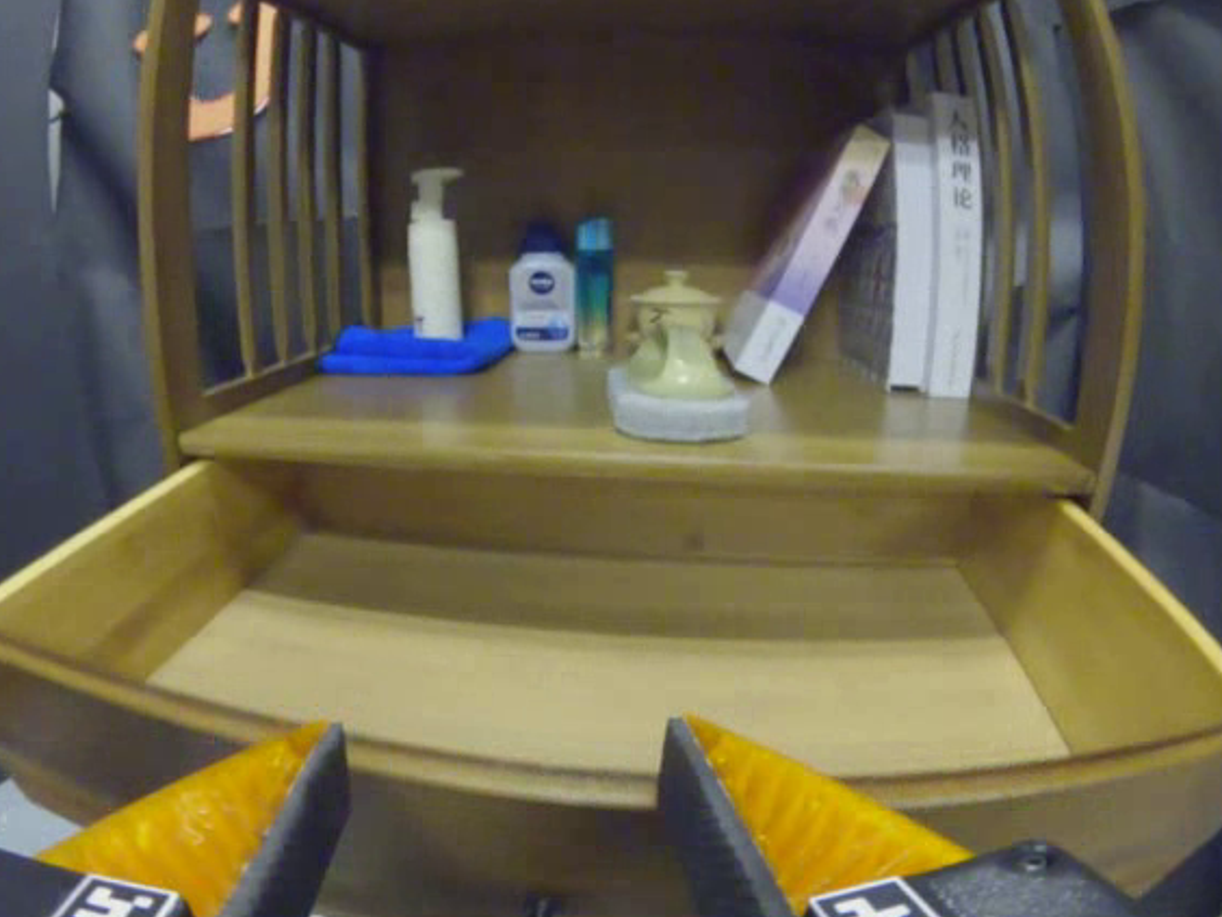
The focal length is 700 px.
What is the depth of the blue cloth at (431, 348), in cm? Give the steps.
Actual span ≈ 16.1 cm
Edges: (325, 355), (511, 343)
Apparent span = √((511 − 325)² + (355 − 343)²) = 186 px
Distance = focal length × actual span ÷ apparent span = 700 × 16.1 ÷ 186 = 60.6 cm
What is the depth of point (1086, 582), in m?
0.255
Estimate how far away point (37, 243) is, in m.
0.919
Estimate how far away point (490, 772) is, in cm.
15.2
